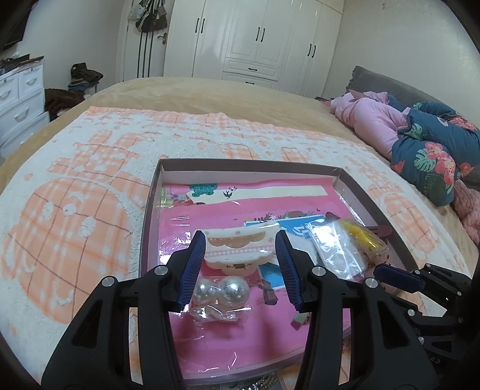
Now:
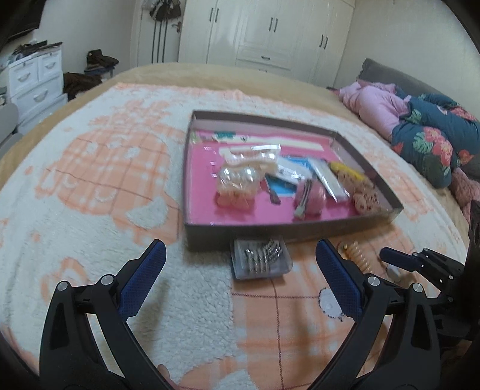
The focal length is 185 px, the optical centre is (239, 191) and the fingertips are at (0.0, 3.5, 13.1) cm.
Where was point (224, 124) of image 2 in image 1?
[202, 174]
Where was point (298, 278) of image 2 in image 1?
out of view
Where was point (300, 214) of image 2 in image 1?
[303, 321]
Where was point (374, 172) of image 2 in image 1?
[388, 225]
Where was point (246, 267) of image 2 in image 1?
out of view
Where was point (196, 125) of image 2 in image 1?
[166, 178]
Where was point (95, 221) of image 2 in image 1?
[59, 329]
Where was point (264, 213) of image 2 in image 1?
[257, 323]
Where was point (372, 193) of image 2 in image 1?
[385, 254]
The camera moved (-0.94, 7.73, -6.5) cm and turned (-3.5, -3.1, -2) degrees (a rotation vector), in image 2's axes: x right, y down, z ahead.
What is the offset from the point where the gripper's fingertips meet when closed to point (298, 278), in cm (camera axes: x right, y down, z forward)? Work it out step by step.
Match in image 1: out of view, so can't triangulate
Estimated depth: about 14.3 cm
Right of the camera: about 5.1 cm
Down from the camera: about 7.6 cm
Offset = (right, down, depth) - fingertips = (5.1, 7.6, 14.3) - (0.0, 3.5, 13.1) = (5.1, 4.1, 1.2) cm
Would closing now pinch that exact spot? no
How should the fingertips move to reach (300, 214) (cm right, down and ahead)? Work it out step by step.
Match in image 1: (303, 321)
Lens distortion: too large to triangulate
Estimated depth: about 18.8 cm
Right of the camera: about 6.5 cm
Down from the camera: about 2.5 cm
Offset = (right, down, depth) - fingertips = (6.5, 2.5, 18.8) - (0.0, 3.5, 13.1) = (6.5, -1.0, 5.7) cm
Would closing now pinch that exact spot? no
